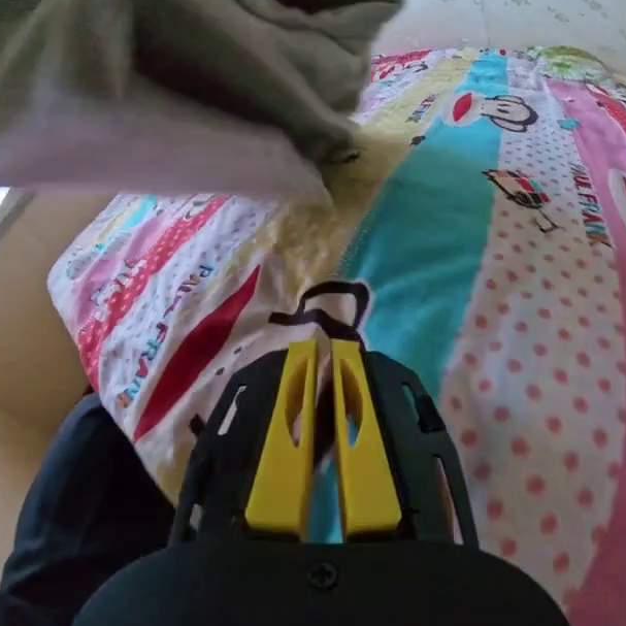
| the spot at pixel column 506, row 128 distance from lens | 17.2in. |
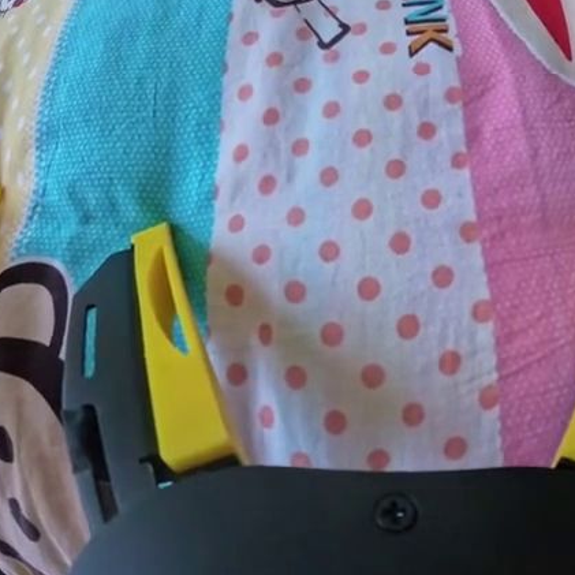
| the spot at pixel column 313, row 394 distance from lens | 7.0in. |
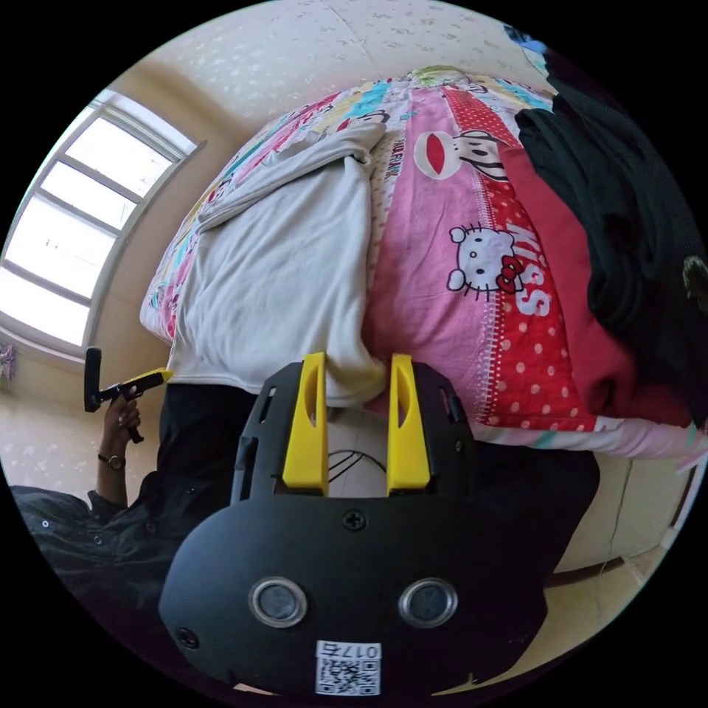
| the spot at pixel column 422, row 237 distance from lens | 9.2in. |
